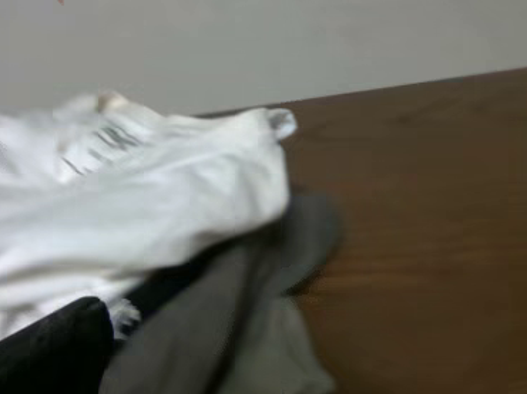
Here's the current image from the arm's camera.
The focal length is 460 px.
Considering only the image's vertical axis, the way the grey fabric @ 165,371 lies from the white garment @ 67,198 is down.
As viewed by the camera, the gripper fingers sit, relative to the grey fabric @ 165,371, on the right.
To place the white garment @ 67,198 at the grey fabric @ 165,371, the robot would have to move it horizontally to the right in the image.
